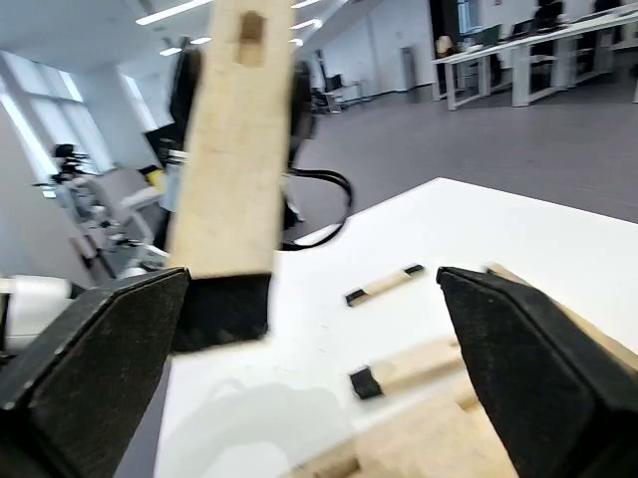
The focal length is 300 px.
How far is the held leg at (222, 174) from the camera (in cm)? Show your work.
Actual size ≈ 4.5 cm
Edges: (184, 171), (279, 180)
Size in pixels = sqrt((279 - 184)^2 + (180 - 171)^2) = 95 px
Depth = focal length * actual size / size in pixels = 300 * 4.5 / 95 = 14.2 cm
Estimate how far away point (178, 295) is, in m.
0.09
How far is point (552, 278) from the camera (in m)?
0.40
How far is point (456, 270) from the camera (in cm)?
8.9
